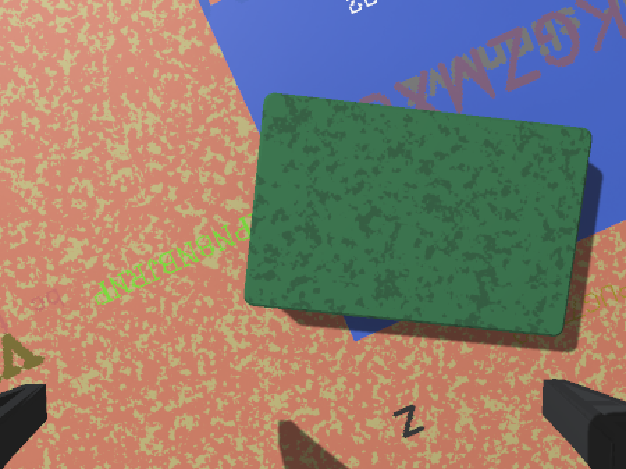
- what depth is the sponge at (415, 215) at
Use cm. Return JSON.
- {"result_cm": 19.0}
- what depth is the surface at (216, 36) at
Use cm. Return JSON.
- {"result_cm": 20.8}
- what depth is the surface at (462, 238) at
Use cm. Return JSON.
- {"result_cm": 19.2}
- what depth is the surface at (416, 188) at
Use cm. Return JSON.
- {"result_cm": 18.9}
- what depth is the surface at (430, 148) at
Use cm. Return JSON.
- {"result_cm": 18.8}
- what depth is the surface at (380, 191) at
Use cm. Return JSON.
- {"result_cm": 18.9}
